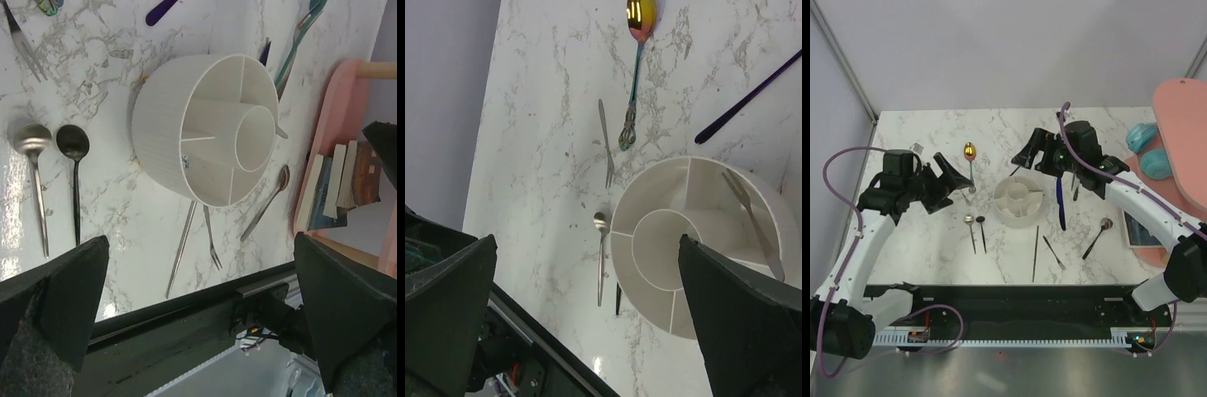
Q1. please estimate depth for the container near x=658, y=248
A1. From the lens, the container near x=658, y=248 is about 27.0 cm away.

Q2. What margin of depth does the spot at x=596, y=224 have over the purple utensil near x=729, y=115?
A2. Behind the purple utensil near x=729, y=115, at a greater camera distance, sits the spot at x=596, y=224, by 9.7 cm.

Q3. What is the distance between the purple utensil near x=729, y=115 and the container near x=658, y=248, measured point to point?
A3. The segment joining the purple utensil near x=729, y=115 and the container near x=658, y=248 has a length of 16.5 cm.

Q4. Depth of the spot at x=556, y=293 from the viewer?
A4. The distance from the camera to the spot at x=556, y=293 comes out to 50.3 cm.

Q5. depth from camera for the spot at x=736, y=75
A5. From the viewpoint of this photo, the spot at x=736, y=75 is 33.4 cm away.

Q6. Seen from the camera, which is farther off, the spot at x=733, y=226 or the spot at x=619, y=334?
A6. Of the spot at x=733, y=226 and the spot at x=619, y=334, the camera is farther from the spot at x=619, y=334.

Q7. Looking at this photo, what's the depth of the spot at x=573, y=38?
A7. The depth of the spot at x=573, y=38 is 49.2 cm.

